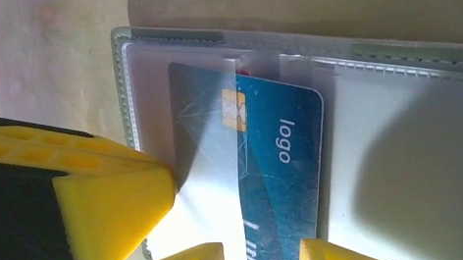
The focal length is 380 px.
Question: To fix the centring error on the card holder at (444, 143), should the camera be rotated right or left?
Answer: Right.

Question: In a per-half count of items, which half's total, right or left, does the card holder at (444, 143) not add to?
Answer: Left.

